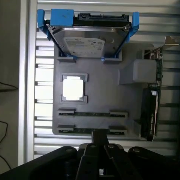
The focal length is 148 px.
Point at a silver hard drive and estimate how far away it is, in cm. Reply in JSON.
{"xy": [91, 41], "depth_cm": 21.1}
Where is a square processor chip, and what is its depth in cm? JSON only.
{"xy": [73, 88], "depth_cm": 30.8}
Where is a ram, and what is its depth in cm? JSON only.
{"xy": [86, 131], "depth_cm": 32.3}
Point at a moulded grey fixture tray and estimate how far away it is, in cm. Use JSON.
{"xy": [99, 94], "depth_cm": 32.1}
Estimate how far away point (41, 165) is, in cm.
8.4
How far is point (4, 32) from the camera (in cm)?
113.9
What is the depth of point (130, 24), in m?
0.171
